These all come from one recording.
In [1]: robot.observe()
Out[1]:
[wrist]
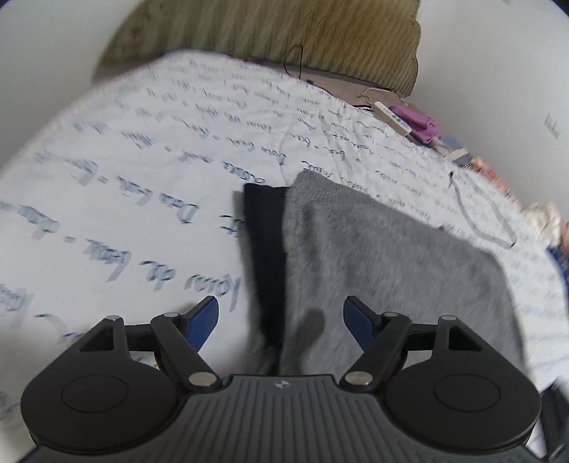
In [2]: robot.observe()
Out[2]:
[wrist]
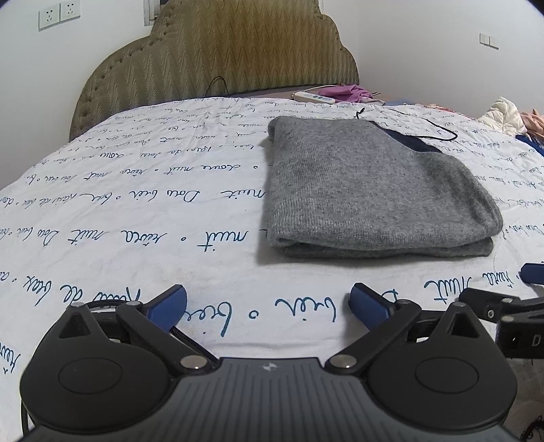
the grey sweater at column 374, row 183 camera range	8 inches
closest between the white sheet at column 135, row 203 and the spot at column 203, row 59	the white sheet at column 135, row 203
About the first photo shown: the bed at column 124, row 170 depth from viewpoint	8 inches
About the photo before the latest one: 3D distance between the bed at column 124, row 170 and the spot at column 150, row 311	5 inches
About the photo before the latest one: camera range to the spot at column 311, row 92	21 inches
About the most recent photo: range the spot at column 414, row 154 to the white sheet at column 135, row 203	12 inches
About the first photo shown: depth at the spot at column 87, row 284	5 inches
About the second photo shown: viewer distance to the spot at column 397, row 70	65 inches
